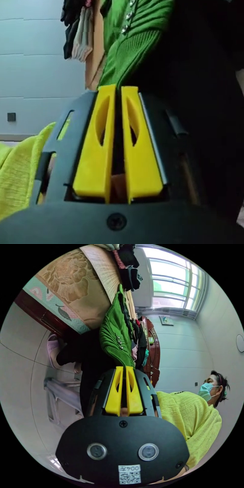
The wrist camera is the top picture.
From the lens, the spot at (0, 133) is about 176.4 centimeters away.
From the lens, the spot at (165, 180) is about 6.7 centimeters away.
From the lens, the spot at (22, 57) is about 187.4 centimeters away.
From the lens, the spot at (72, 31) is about 117.9 centimeters away.
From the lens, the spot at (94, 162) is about 7.3 centimeters away.
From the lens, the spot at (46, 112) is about 195.1 centimeters away.
